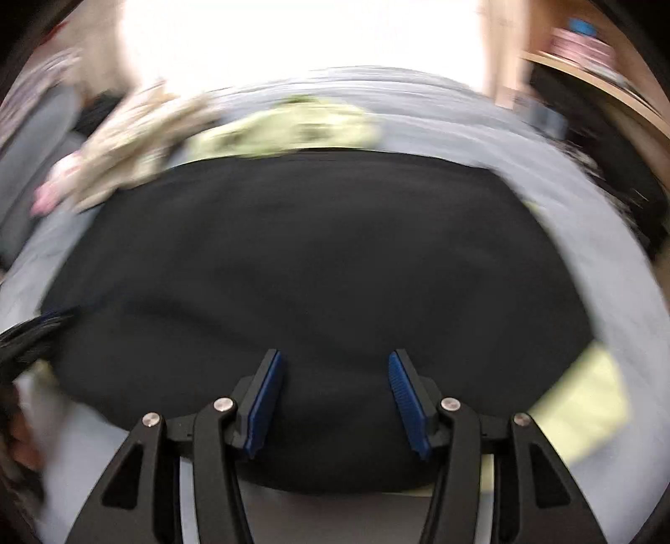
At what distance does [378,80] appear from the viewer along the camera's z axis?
538 millimetres

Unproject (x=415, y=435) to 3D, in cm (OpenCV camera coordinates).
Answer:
(2.6, 4.8, 7.0)

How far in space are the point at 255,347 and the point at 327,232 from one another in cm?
8.9

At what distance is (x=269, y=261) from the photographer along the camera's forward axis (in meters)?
0.157

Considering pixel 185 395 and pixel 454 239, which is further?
pixel 454 239

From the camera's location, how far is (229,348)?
126 mm

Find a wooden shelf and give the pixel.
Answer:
(606, 87)

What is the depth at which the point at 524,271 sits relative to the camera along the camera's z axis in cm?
14.2

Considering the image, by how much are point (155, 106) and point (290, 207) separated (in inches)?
15.74

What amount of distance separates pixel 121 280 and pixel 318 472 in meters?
0.206

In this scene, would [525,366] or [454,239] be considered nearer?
[525,366]

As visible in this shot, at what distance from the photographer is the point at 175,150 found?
356 mm

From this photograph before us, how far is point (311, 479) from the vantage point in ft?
0.285

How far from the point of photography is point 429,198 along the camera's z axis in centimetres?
18.8

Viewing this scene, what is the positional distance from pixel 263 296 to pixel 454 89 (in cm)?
80.2

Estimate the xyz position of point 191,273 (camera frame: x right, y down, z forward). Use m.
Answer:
(-0.100, -0.010, 0.157)

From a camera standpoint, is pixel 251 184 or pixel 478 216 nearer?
pixel 478 216

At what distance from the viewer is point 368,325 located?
0.429 feet
